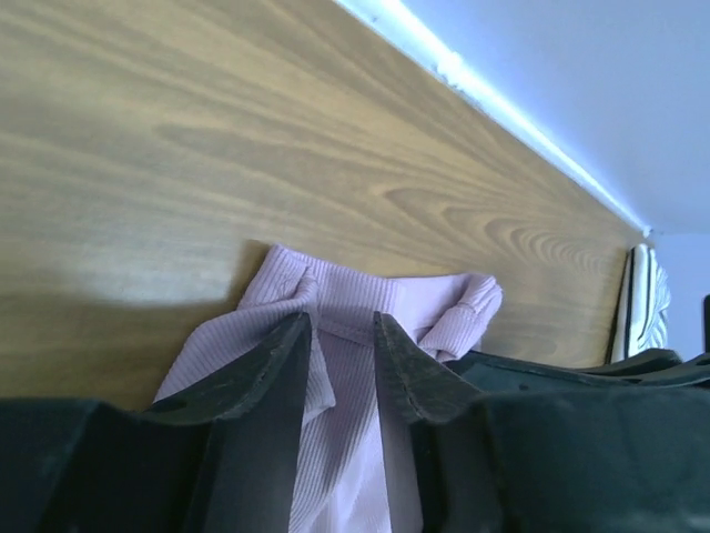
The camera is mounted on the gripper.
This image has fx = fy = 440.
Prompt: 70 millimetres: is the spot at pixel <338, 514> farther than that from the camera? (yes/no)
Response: yes

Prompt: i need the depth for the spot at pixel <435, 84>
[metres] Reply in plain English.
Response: From the viewpoint of this photo, the spot at pixel <435, 84> is 0.214 metres away.

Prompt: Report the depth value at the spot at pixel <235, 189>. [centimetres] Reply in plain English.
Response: The camera sees the spot at pixel <235, 189> at a depth of 13.9 centimetres.

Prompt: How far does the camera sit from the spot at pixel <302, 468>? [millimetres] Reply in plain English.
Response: The distance from the camera to the spot at pixel <302, 468> is 143 millimetres.

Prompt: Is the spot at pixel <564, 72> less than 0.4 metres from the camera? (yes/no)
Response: yes

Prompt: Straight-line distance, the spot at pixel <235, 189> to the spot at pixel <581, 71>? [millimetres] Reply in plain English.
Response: Measured point to point, the spot at pixel <235, 189> and the spot at pixel <581, 71> are 210 millimetres apart.

